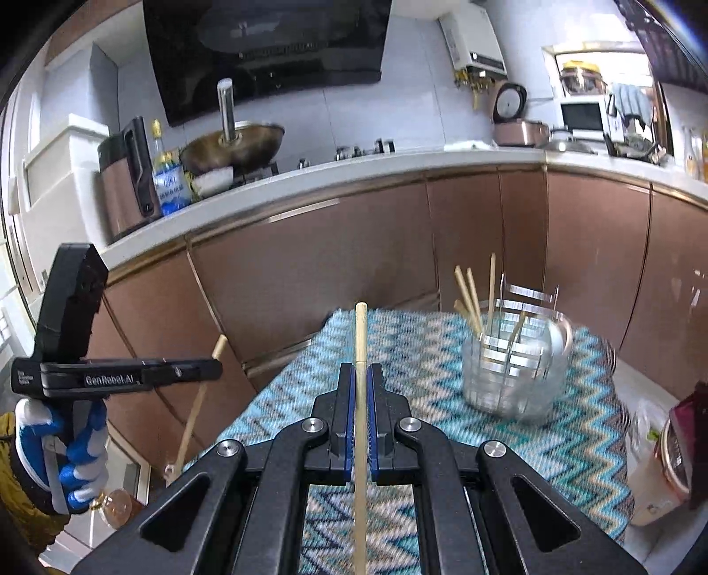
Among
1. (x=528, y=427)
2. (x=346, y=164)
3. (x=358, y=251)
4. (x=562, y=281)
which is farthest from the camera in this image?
(x=562, y=281)

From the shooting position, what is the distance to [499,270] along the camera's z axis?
2.775 ft

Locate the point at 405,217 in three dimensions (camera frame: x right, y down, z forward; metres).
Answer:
(0.108, -0.203, 0.636)

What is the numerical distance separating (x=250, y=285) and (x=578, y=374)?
649 mm

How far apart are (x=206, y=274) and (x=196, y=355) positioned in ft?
0.656

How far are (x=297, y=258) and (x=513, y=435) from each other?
0.518 meters

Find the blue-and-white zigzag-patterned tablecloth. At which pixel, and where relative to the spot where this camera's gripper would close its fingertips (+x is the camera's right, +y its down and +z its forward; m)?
(421, 354), offset (0.107, 0.058, 0.343)

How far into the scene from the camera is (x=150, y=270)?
0.444 meters

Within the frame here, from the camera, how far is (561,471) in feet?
0.692

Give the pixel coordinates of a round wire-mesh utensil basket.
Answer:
[515,376]

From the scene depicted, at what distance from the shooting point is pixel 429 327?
1.749 feet

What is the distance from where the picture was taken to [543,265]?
964mm

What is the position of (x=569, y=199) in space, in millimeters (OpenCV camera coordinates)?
(768, -373, 732)

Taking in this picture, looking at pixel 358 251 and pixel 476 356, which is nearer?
pixel 476 356

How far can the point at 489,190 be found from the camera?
2.318 feet

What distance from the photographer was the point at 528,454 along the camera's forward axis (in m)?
0.251

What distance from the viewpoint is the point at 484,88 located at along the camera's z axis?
1072 mm

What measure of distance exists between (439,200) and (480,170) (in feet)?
0.600
